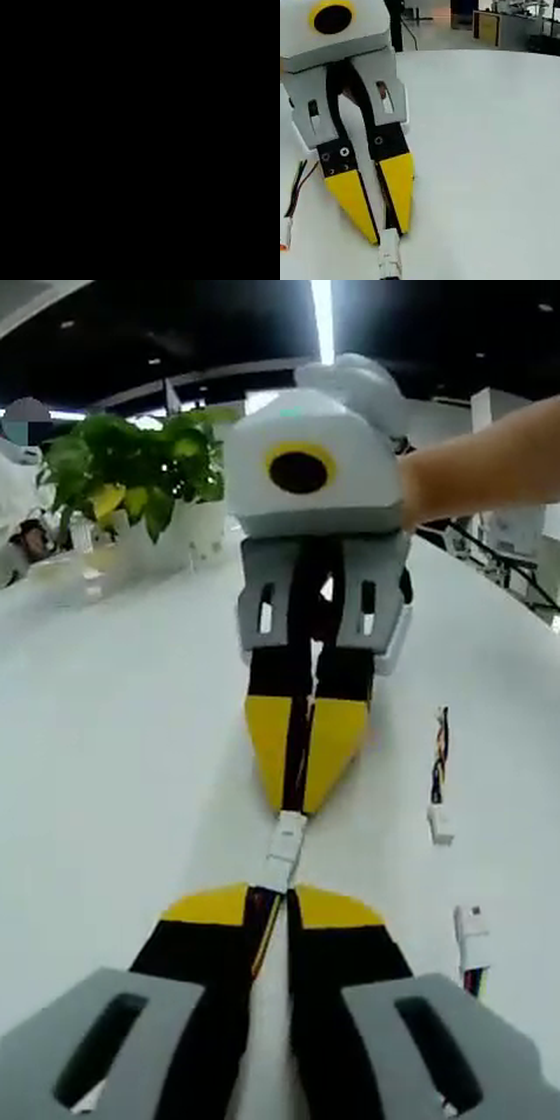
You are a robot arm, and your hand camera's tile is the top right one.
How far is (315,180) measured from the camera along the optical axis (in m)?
0.20

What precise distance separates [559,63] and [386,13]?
662mm

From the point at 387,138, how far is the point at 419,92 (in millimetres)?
219

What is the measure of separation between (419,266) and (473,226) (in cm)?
4.7

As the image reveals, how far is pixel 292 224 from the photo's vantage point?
0.505ft

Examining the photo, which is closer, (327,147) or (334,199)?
(327,147)

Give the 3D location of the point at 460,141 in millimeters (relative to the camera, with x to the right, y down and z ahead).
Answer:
(41, 1, 247)

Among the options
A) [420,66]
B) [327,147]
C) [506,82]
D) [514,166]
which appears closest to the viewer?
[327,147]

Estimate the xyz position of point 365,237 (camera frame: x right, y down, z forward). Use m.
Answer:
(-0.035, 0.062, 0.148)

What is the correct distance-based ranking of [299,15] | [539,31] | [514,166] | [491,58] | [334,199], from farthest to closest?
1. [539,31]
2. [491,58]
3. [514,166]
4. [334,199]
5. [299,15]

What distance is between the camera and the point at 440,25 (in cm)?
562.6

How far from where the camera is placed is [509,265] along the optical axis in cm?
13.1

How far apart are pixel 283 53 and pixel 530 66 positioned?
557 millimetres

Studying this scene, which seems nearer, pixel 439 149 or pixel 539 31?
pixel 439 149

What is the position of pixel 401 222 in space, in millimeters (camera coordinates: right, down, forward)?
(-10, 49, 143)

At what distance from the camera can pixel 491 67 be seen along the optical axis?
1.632ft

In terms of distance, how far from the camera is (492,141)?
24.8 cm

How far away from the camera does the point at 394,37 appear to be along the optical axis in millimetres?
742

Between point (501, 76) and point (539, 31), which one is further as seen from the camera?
point (539, 31)

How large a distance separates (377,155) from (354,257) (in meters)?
0.06

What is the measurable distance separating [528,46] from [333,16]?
5202 mm

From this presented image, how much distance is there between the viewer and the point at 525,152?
23.4 cm

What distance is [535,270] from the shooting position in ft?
0.41
